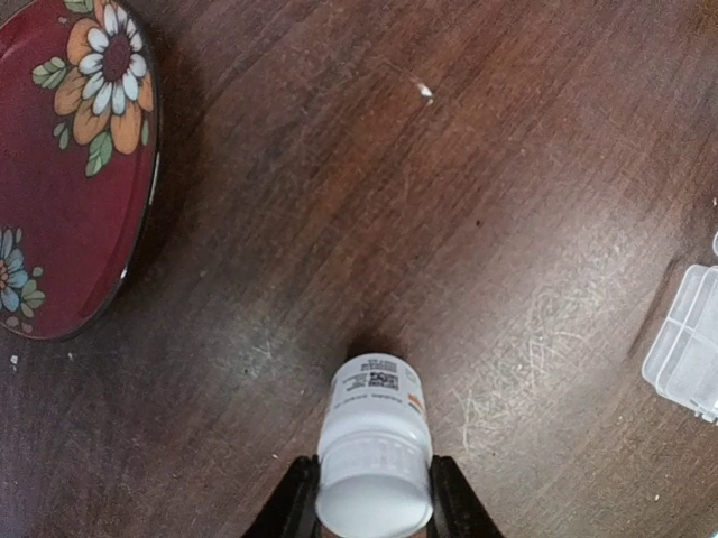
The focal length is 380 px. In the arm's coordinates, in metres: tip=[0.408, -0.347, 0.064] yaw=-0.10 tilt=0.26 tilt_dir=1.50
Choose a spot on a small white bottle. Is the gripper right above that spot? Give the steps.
Small white bottle: at (375, 442)
Going straight down, the gripper lands at: (373, 475)
Gap right in the image ≈ 0.000 m
Gap up in the image ≈ 0.015 m
Image right, in the arm's axes = (cos(yaw), sin(yaw)) = (cos(-0.10), sin(-0.10)) = (0.995, -0.100)
Image up, in the arm's axes = (-sin(yaw), cos(yaw)) = (0.100, 0.995)
Move = gap right * image right + gap up * image up = 0.000 * (0.995, -0.100) + 0.015 * (0.100, 0.995) = (0.002, 0.015) m
Target = tip + move = (0.408, -0.347) + (0.002, 0.015) = (0.410, -0.332) m
Length of the move = sqrt(0.002^2 + 0.015^2) = 0.015 m
Lined up (within 0.02 m)? 0.015 < 0.02, so yes
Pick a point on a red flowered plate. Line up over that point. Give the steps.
Red flowered plate: at (79, 90)
Going straight down, the gripper lands at: (373, 475)
Gap right in the image ≈ -0.124 m
Gap up in the image ≈ 0.128 m
Image right, in the arm's axes = (cos(yaw), sin(yaw)) = (cos(-0.10), sin(-0.10)) = (0.995, -0.100)
Image up, in the arm's axes = (-sin(yaw), cos(yaw)) = (0.100, 0.995)
Move = gap right * image right + gap up * image up = -0.124 * (0.995, -0.100) + 0.128 * (0.100, 0.995) = (-0.111, 0.140) m
Target = tip + move = (0.408, -0.347) + (-0.111, 0.140) = (0.297, -0.207) m
Length of the move = sqrt((-0.111)^2 + 0.140^2) = 0.179 m
Already lined up (within 0.02 m)? 0.179 >= 0.02, so no
